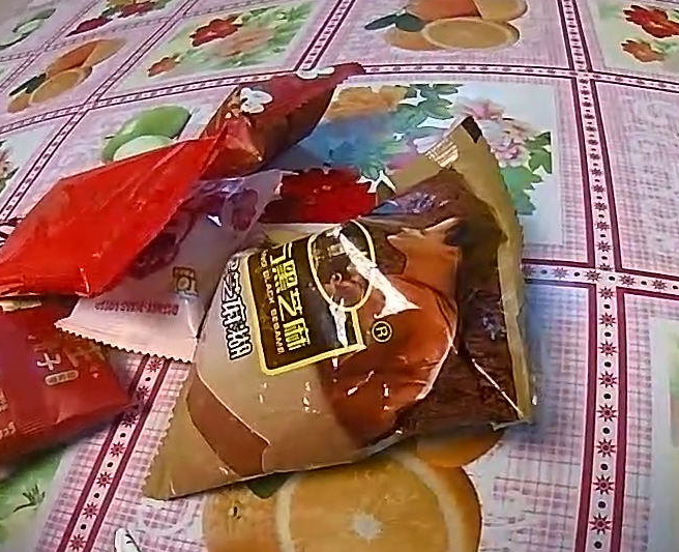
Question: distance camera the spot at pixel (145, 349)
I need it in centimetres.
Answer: Its depth is about 16.9 centimetres.

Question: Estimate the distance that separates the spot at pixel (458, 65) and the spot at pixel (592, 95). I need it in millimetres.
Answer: Approximately 60 millimetres.

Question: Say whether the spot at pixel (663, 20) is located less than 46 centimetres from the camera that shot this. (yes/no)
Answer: Yes

